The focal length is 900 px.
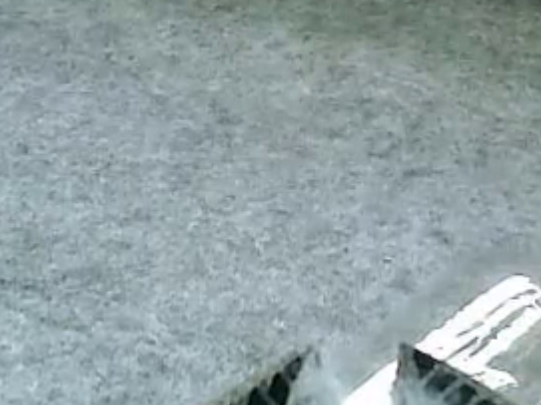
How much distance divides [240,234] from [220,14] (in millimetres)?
111

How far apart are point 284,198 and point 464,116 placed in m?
0.073

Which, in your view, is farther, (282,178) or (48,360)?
(282,178)

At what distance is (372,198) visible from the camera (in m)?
0.276

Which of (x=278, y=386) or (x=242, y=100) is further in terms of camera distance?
(x=242, y=100)

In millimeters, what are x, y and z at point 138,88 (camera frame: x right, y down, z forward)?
(-44, -38, 311)

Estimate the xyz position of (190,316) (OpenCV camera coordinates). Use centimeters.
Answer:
(-2.1, 3.1, 24.5)

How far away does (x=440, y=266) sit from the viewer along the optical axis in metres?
0.257

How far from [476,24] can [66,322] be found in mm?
192

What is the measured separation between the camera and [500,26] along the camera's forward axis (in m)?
0.341

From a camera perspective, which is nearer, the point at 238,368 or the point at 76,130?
the point at 238,368

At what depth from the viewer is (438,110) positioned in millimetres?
306

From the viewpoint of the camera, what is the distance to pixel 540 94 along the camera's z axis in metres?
0.313

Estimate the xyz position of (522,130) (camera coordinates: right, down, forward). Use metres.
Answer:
(0.085, -0.025, 0.299)

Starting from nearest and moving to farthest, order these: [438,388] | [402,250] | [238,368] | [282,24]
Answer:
[438,388]
[238,368]
[402,250]
[282,24]

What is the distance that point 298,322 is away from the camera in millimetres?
243

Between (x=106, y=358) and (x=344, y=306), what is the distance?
0.064m

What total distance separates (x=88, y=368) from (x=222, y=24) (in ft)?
0.499

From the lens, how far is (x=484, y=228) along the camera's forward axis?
0.267 meters

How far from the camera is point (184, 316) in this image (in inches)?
9.63

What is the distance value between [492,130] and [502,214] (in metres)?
0.039

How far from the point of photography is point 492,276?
0.254 metres

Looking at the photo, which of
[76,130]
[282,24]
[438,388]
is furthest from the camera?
[282,24]
